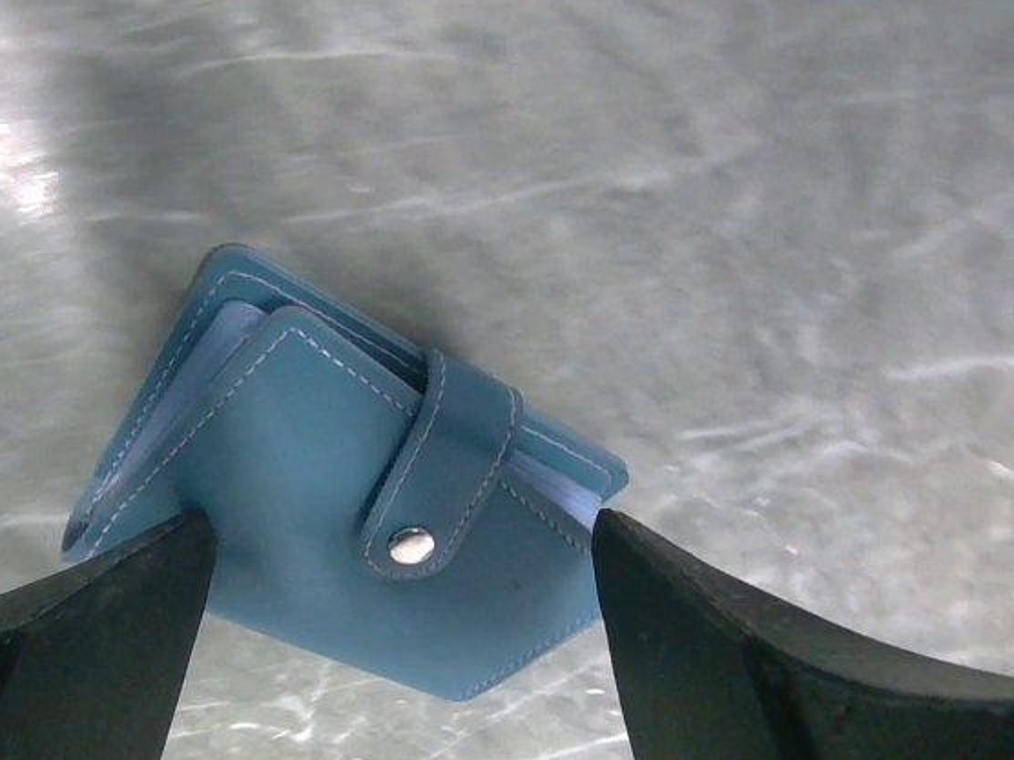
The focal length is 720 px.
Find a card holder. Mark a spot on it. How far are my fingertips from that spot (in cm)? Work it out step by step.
Where the fingertips would meet: at (434, 526), depth ≈ 14.9 cm
Card holder: at (400, 513), depth ≈ 13.5 cm
Forward = object depth − fingertip depth = 13.5 − 14.9 = -1.4 cm
Right of the fingertips ≈ -0.7 cm
Down from the fingertips ≈ -0.4 cm
Straight-line distance = √(forward² + right² + down²) = √((-1.4)² + (-0.7)² + (-0.4)²) = 1.6 cm
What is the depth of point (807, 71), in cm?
12.8
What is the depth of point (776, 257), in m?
0.15
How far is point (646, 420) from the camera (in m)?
0.17
